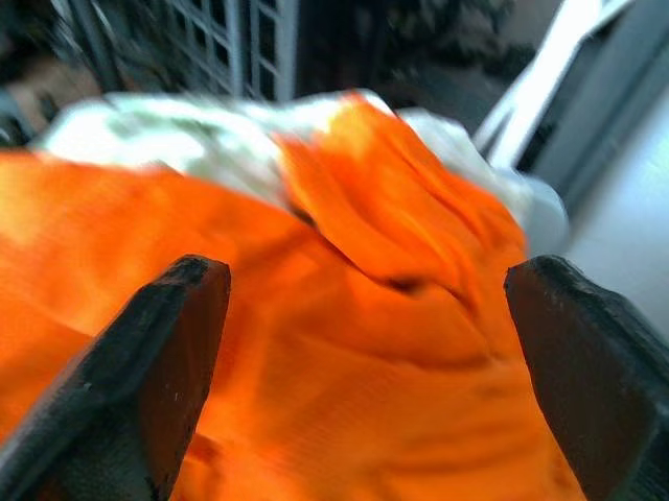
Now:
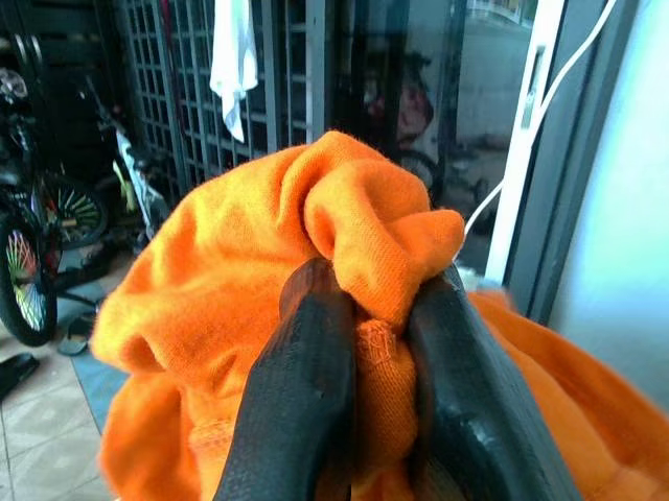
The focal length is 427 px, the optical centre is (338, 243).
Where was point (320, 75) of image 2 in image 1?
out of view
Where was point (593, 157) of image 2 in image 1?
out of view
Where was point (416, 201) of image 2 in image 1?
moved
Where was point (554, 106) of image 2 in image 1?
out of view
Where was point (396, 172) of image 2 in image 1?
moved
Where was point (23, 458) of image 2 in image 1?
out of view
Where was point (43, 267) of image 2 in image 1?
out of view
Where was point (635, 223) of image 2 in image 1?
out of view
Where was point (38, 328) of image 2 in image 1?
out of view
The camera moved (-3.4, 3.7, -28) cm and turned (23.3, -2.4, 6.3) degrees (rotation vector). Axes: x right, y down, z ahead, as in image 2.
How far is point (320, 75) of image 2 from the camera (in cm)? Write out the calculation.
Match in image 1: out of view, so can't triangulate
Depth by eye ~ 119.4 cm
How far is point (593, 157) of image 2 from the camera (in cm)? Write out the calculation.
Match in image 1: out of view, so can't triangulate
Depth by eye ~ 78.5 cm
